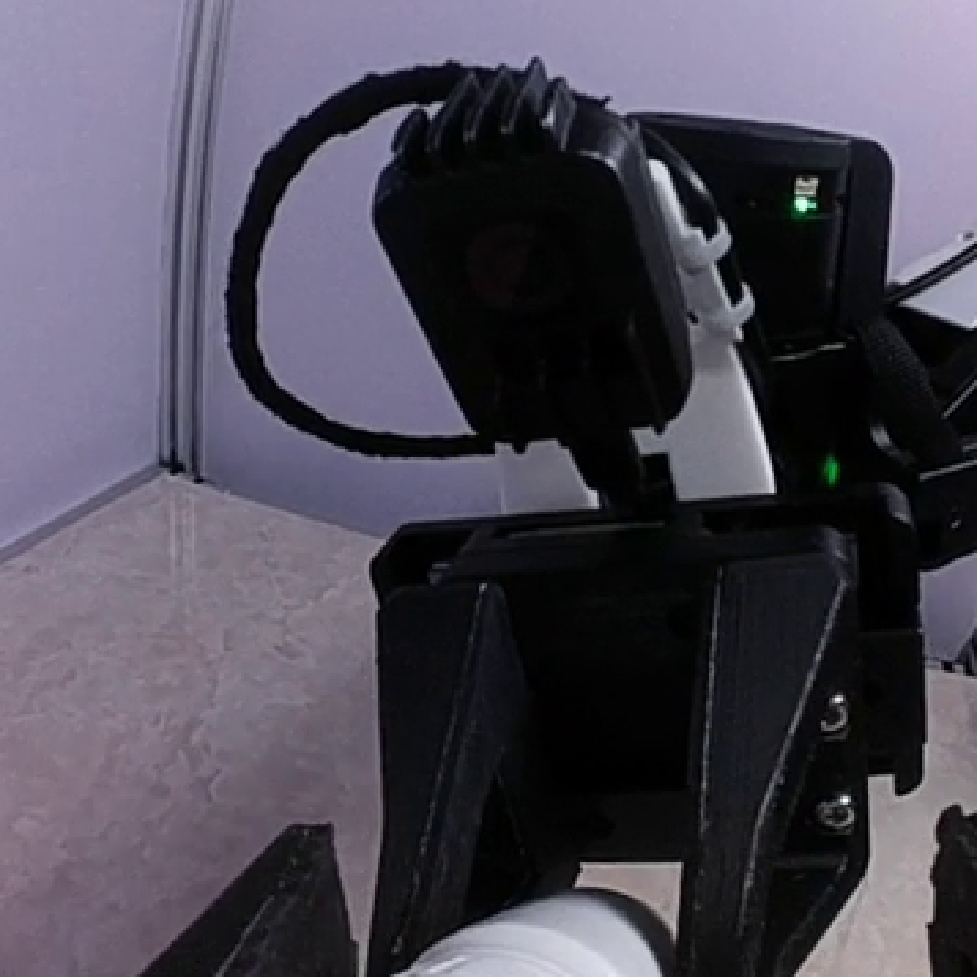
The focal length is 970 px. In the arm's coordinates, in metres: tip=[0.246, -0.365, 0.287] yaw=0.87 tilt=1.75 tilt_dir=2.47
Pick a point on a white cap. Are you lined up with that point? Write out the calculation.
White cap: at (562, 972)
Where the gripper would land if lowered vertically: (628, 928)
Error right in the image ~ -0.007 m
Error up in the image ~ -0.014 m
Image right, in the arm's axes = (cos(yaw), sin(yaw)) = (cos(0.87), sin(0.87)) = (0.645, 0.764)
Image up, in the arm's axes = (-sin(yaw), cos(yaw)) = (-0.764, 0.645)
Move = error right * image right + error up * image up = -0.007 * (0.645, 0.764) + (-0.014) * (-0.764, 0.645) = (0.006, -0.014) m
Goal = tip + move = (0.246, -0.365) + (0.006, -0.014) = (0.252, -0.379) m
Distance to move = sqrt(0.006**2 + (-0.014)**2) = 0.015 m
Lined up (within 0.02 m)? 0.015 < 0.02, so yes
